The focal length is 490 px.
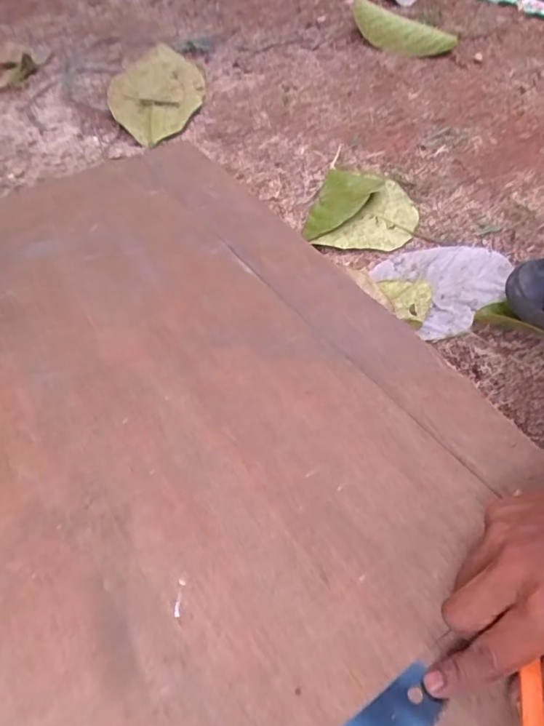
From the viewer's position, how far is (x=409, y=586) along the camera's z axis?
0.320 m

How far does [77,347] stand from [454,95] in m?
0.663

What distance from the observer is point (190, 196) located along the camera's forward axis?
0.579 meters

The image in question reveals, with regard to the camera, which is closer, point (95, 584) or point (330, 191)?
point (95, 584)

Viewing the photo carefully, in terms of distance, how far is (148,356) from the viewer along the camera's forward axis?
0.437m

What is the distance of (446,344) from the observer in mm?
496

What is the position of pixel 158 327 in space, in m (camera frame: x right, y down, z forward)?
(-0.106, -0.033, 0.457)

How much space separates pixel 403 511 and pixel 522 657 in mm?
112

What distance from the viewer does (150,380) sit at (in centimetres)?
42.0

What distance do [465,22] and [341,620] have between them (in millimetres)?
1009

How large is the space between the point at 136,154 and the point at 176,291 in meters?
0.295

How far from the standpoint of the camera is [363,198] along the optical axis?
56.1 cm

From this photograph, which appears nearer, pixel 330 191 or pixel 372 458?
pixel 372 458

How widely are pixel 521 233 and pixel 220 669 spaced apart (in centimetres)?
53.4

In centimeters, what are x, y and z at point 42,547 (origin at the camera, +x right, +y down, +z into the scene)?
(-15.9, 12.8, 33.8)

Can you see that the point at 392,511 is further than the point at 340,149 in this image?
No

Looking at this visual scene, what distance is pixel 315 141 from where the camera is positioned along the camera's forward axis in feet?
2.237

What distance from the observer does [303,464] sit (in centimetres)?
37.2

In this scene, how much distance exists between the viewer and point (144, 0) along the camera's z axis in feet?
3.064

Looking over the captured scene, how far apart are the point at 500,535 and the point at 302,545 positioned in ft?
0.412

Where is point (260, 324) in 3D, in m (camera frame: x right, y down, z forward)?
(-0.011, -0.036, 0.462)

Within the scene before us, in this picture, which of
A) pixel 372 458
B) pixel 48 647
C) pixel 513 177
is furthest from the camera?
pixel 513 177

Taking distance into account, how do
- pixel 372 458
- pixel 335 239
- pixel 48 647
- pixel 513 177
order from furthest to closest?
pixel 513 177
pixel 335 239
pixel 372 458
pixel 48 647
